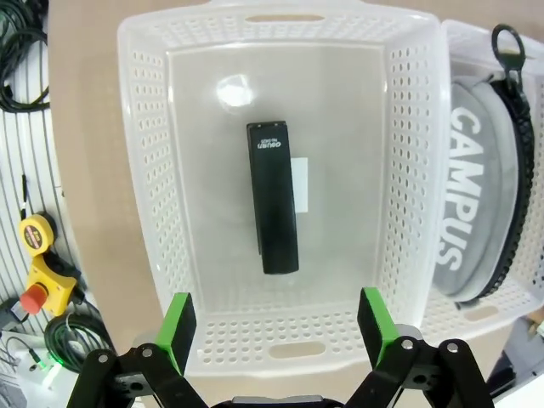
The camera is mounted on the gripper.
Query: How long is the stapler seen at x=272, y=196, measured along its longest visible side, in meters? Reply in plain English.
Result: Measured end to end, the stapler seen at x=272, y=196 is approximately 0.115 m.
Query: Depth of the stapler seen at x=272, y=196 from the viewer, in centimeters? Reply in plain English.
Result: The camera is separated from the stapler seen at x=272, y=196 by 22.4 cm.
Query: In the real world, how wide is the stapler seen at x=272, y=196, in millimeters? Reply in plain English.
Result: To grasp the stapler seen at x=272, y=196, the gripper must open about 29 mm.
